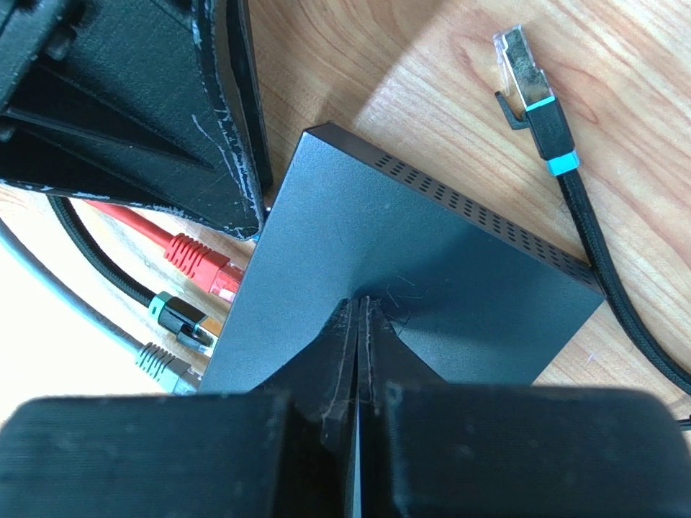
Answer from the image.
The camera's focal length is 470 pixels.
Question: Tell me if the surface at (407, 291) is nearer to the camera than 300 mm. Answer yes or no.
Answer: Yes

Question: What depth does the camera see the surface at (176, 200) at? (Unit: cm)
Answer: The surface at (176, 200) sits about 13.7 cm away.

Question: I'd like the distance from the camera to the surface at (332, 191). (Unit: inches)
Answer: The depth is 5.4 in.

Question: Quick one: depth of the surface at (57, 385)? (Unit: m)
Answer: I'd estimate 0.251 m.

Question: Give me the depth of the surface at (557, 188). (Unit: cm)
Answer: 14.5 cm or so.

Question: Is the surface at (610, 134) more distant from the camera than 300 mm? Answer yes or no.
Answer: No

